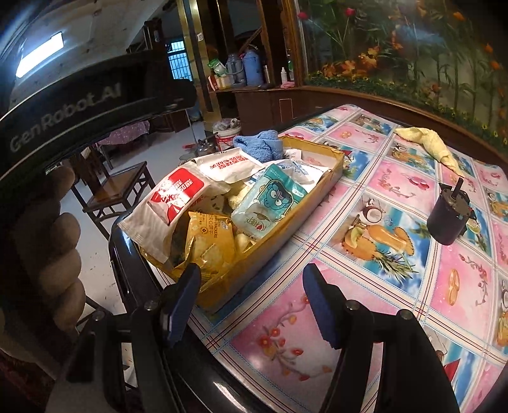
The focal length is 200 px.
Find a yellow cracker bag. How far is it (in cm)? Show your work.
Location: (210, 245)
Edge pixels: (202, 275), (217, 214)
Apparent size = sqrt((217 - 202)^2 + (275 - 214)^2) = 63 px
Real size: about 6.3 cm
Depth = focal length * real size / apparent size = 200 * 6.3 / 63 = 20.0 cm
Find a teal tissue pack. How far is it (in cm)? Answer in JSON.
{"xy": [270, 200], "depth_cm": 19.7}
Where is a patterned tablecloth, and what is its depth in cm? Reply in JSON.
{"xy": [397, 254], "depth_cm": 18.0}
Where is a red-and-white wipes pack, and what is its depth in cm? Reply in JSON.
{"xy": [178, 194], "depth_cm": 20.0}
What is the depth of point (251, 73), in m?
1.400
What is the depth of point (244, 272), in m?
0.169
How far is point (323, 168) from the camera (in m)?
0.238
